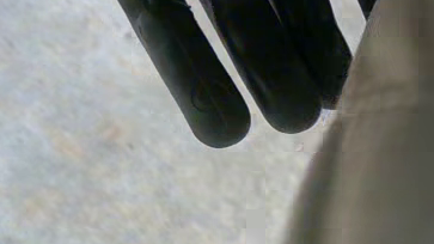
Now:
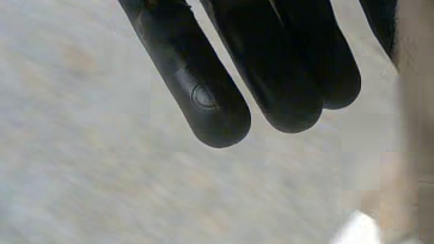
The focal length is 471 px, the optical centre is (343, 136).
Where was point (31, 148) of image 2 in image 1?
[59, 211]
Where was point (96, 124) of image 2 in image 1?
[121, 192]
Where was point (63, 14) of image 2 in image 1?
[101, 91]
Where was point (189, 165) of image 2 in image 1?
[202, 233]
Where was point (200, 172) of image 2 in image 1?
[211, 240]
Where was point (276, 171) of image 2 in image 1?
[278, 242]
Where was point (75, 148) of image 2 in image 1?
[100, 213]
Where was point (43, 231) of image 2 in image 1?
out of view
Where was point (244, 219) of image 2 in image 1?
out of view
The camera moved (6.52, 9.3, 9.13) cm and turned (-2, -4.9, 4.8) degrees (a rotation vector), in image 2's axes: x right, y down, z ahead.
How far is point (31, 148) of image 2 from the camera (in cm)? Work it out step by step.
Match in image 1: (59, 211)
Lens distortion: small
Without the rotation = (59, 211) rotated by (2, 4.9, -4.8) degrees = (119, 212)
Disparity in x = 119 - 31 = 88 px
Pixels from centre = 119 - 343 = -224 px
Depth = (focal length * move right - pixels from centre * move ahead) / disparity = (471 * 6.52 - (-224) * 9.13) / 88 = (3070.92 - (-2045.12)) / 88 = 5116.04 / 88 = 58.1 cm
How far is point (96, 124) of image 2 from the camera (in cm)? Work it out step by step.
Match in image 1: (121, 192)
Lens distortion: small
Without the rotation = (121, 192) rotated by (2, 4.9, -4.8) degrees = (174, 190)
Disparity in x = 174 - 96 = 78 px
Pixels from centre = 174 - 343 = -169 px
Depth = (focal length * move right - pixels from centre * move ahead) / disparity = (471 * 6.52 - (-169) * 9.13) / 78 = (3070.92 - (-1542.97)) / 78 = 4613.89 / 78 = 59.2 cm
